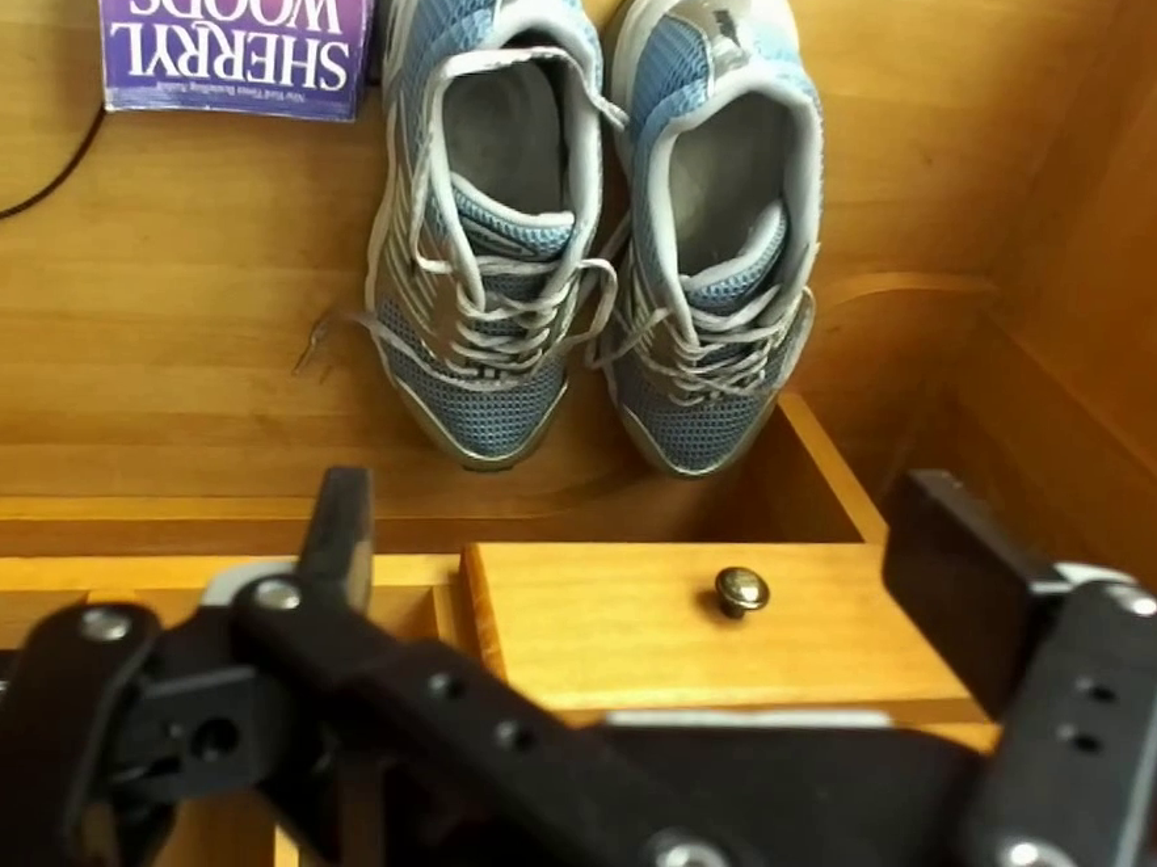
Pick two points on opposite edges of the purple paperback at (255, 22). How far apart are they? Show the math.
Actual size: about 10.5 cm
Opposite edges: (100, 22), (373, 22)
Size in pixels = 373 - 100 = 273 px
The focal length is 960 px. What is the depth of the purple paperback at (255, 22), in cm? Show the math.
Distance from the camera = focal length * actual size / size in pixels = 960 * 10.5 / 273 = 36.9 cm
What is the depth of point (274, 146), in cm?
45.4
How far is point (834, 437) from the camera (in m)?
0.592
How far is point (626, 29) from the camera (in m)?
0.416
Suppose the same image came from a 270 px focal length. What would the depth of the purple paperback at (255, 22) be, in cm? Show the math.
Distance from the camera = focal length * actual size / size in pixels = 270 * 10.5 / 273 = 10.4 cm
